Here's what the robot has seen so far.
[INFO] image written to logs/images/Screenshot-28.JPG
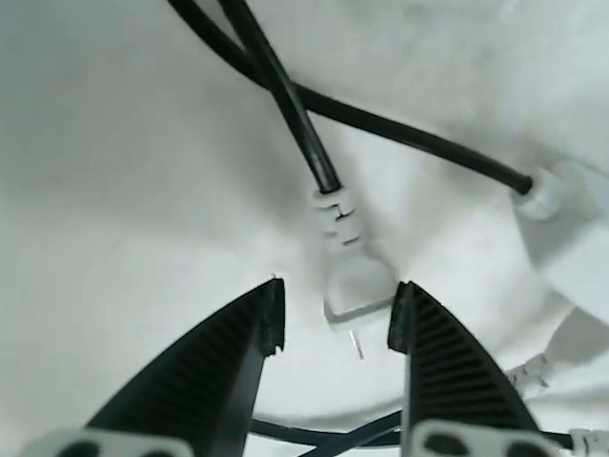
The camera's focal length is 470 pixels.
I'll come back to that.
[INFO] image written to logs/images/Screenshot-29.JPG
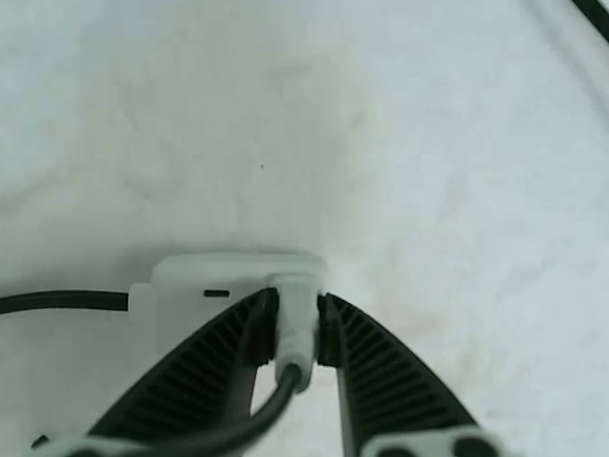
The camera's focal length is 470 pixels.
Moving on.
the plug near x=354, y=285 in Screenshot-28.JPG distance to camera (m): 0.127
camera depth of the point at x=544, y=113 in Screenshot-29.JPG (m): 0.151
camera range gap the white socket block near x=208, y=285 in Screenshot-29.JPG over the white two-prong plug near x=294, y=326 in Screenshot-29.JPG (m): 0.027
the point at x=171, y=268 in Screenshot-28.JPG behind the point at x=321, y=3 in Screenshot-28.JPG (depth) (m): 0.037
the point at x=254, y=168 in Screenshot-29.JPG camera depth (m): 0.147
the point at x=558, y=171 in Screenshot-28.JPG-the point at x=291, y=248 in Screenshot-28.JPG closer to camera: point at x=558, y=171 in Screenshot-28.JPG
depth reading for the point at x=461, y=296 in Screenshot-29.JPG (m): 0.155
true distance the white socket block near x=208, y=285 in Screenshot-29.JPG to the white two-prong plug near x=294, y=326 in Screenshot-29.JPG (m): 0.039
